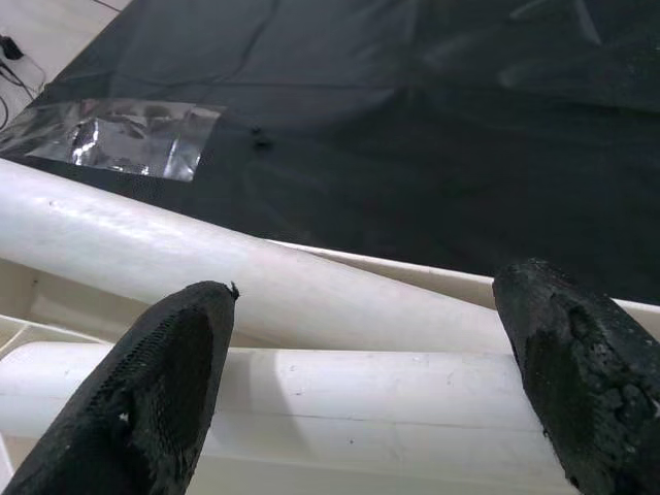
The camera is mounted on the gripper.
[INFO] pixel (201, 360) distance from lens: 8.3 centimetres
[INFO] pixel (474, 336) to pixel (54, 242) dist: 12.5 centimetres
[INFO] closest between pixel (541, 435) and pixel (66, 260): pixel (541, 435)
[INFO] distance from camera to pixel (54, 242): 12.7 centimetres
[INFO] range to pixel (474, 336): 11.3 centimetres
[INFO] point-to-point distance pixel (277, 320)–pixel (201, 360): 4.2 centimetres
